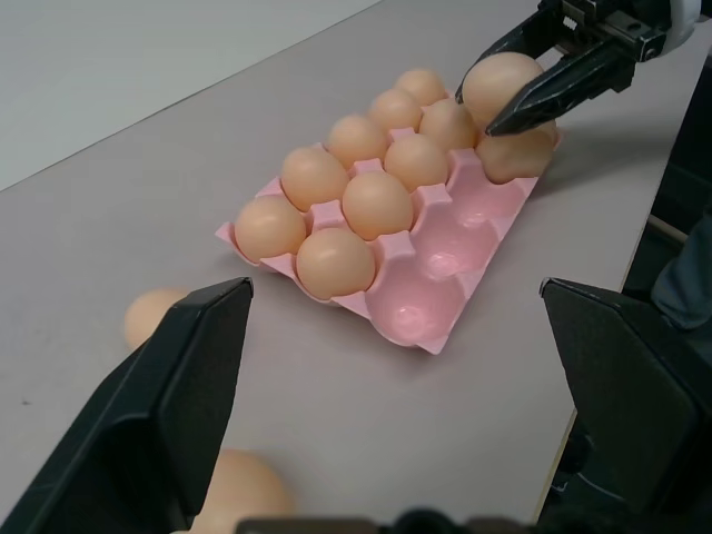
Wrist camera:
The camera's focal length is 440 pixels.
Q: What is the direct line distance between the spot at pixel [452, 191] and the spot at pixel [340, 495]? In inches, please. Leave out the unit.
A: 7.2
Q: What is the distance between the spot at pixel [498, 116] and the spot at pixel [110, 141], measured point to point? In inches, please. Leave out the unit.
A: 11.3
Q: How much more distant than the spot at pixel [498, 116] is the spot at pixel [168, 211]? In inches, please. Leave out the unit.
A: 1.5
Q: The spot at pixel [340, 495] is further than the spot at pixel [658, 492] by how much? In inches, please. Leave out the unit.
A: 4.5
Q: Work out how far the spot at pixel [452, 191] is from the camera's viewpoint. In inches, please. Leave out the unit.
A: 10.8
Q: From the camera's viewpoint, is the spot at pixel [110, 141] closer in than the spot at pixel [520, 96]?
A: no
